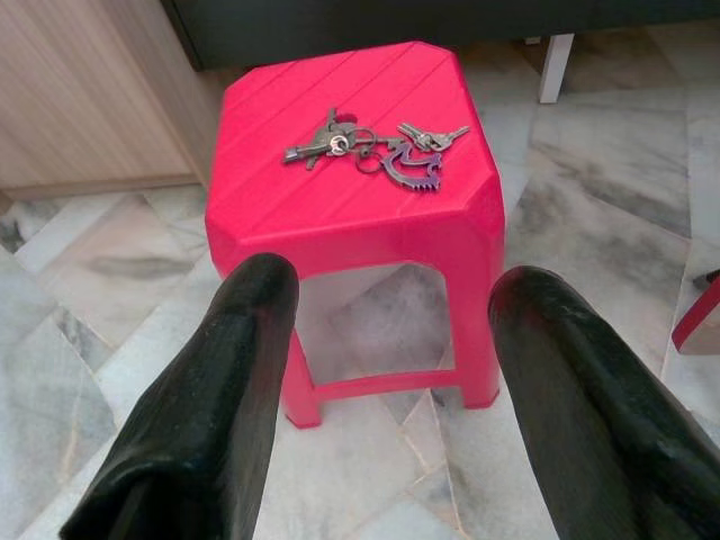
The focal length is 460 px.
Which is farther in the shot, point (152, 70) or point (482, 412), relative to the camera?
point (152, 70)

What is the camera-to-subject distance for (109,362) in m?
0.860

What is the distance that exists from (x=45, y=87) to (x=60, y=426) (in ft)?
1.987

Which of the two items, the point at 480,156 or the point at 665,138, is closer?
the point at 480,156

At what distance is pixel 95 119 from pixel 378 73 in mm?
650

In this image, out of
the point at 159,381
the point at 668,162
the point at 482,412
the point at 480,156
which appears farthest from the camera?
the point at 668,162

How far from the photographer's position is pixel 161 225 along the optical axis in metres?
1.027

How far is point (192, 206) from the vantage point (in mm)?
1045

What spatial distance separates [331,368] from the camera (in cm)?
79.6

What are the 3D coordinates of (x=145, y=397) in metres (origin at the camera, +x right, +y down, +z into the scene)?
(-0.029, 0.017, 0.061)

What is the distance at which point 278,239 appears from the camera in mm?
387

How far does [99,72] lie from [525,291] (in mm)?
916

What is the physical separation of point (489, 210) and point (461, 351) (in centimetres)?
22.9

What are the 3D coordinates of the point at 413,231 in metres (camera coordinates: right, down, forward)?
(0.041, -0.031, 0.386)

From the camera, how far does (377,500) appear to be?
67.0 cm

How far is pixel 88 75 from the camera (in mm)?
794

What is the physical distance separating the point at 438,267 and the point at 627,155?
75.9 cm

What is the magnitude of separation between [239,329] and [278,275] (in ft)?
0.093

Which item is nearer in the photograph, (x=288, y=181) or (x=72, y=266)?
(x=288, y=181)

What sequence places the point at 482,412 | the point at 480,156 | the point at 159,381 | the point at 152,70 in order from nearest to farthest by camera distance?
the point at 159,381
the point at 480,156
the point at 482,412
the point at 152,70

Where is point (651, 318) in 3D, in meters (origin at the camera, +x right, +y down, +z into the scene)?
(0.482, 0.086, 0.767)

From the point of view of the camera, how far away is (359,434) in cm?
72.5

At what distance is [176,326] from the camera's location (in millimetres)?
880
